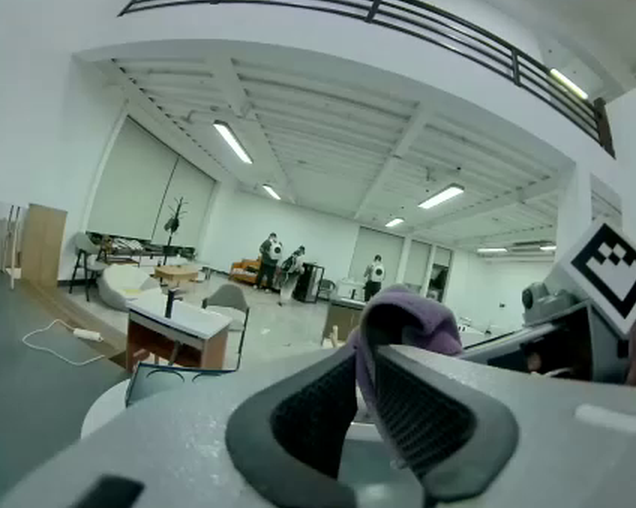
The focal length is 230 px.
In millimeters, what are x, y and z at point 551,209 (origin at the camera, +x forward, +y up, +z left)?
(2413, 681, -3714)

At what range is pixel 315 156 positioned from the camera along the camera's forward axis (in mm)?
3585

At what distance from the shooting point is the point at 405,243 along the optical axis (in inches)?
184.91

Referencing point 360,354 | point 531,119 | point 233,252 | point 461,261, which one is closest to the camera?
point 360,354

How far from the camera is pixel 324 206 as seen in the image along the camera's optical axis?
17.176 ft

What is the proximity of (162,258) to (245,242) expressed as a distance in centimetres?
186.4

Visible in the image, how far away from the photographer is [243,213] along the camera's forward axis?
5.52m

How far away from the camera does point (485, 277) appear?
4.14m

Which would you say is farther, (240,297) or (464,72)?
(240,297)

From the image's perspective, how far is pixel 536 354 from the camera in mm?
95

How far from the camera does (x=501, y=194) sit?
2678mm

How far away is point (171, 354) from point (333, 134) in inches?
111.79

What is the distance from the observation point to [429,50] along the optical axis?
3.942 feet

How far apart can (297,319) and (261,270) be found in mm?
1769

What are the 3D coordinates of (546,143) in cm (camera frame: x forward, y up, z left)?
(114.8, 92.1, -186.0)

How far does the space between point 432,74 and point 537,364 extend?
1891mm

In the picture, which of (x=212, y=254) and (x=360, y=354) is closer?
(x=360, y=354)

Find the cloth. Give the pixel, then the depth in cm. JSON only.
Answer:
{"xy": [411, 312], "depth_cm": 14.0}
